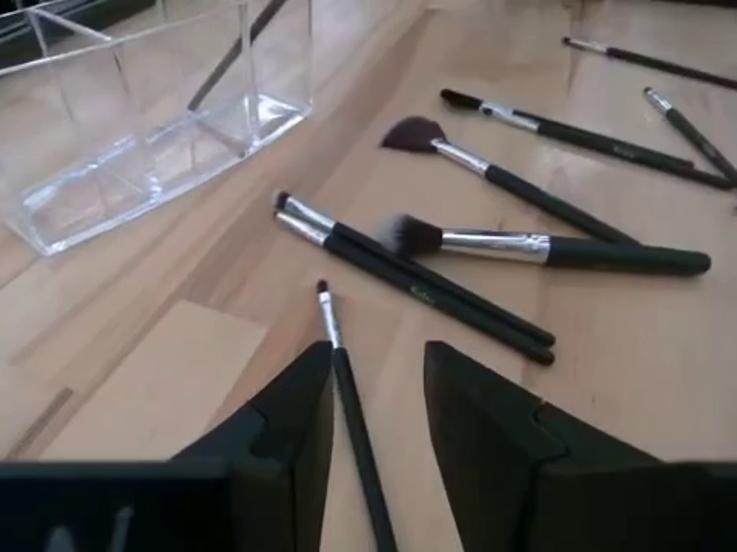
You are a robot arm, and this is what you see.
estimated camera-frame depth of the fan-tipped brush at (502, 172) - 10 inches.
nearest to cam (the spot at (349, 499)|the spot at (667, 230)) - The spot at (349, 499).
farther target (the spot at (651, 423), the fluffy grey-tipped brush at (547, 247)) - The fluffy grey-tipped brush at (547, 247).
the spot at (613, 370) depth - 7 inches.
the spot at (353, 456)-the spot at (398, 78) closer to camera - The spot at (353, 456).
